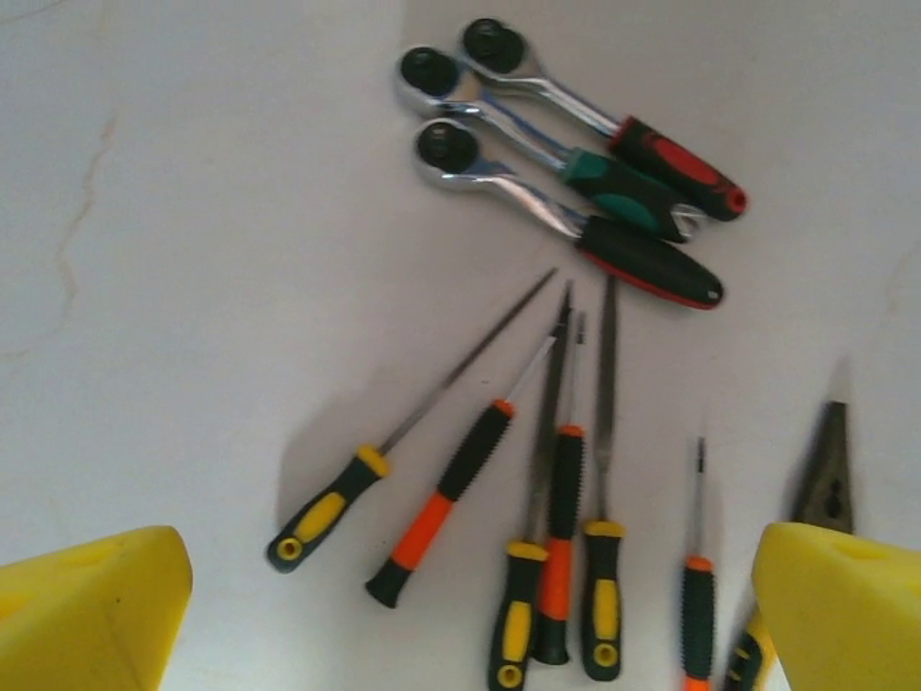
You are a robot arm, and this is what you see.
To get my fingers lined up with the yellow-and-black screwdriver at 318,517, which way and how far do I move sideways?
0.059 m to the left

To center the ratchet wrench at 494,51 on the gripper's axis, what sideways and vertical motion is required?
0.011 m to the right and 0.081 m up

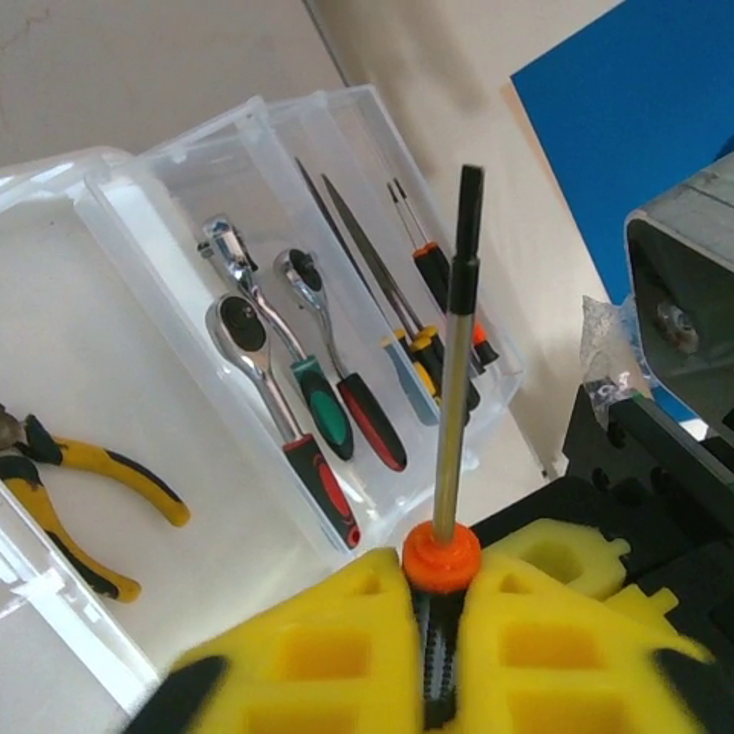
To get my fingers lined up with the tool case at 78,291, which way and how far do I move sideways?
0.199 m to the left

